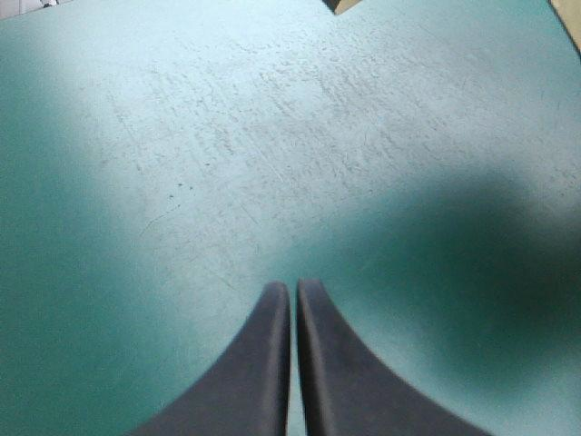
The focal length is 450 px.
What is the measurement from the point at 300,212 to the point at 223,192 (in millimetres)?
67

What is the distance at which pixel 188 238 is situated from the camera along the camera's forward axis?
1.082 feet

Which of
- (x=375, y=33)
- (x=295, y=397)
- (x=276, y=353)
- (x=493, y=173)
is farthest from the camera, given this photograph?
(x=375, y=33)

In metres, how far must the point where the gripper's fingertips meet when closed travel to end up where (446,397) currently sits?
0.17

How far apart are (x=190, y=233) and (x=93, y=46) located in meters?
0.34

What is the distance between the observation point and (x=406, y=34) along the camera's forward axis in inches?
20.13

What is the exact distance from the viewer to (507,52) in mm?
472

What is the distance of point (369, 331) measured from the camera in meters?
0.27

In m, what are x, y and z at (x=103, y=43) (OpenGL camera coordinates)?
(-0.222, 0.185, -0.547)

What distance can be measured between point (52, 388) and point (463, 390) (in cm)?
23.1

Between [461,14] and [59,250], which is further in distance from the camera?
[461,14]

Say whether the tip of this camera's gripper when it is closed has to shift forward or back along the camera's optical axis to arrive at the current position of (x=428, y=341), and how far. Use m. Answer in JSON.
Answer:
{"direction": "forward", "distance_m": 0.144}

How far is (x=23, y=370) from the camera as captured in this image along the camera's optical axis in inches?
10.64

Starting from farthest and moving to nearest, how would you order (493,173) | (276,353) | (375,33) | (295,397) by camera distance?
(375,33)
(493,173)
(295,397)
(276,353)

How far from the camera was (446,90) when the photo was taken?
43.5cm

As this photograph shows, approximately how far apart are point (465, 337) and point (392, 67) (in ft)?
0.97

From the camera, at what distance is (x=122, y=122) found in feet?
1.43

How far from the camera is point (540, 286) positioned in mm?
285

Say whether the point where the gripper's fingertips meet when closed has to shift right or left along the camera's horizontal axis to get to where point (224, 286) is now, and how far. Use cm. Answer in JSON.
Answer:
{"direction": "left", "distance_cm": 4.3}

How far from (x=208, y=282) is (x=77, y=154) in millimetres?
196

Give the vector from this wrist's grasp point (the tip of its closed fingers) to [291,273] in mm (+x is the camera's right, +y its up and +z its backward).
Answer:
(2, -21, -183)

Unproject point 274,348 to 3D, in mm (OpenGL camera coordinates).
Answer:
(-2, -28, -84)

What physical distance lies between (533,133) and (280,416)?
388 mm

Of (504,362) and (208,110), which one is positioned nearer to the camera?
(504,362)

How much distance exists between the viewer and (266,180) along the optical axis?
367 millimetres

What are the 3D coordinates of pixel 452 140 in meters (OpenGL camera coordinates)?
(0.141, 0.047, -0.385)
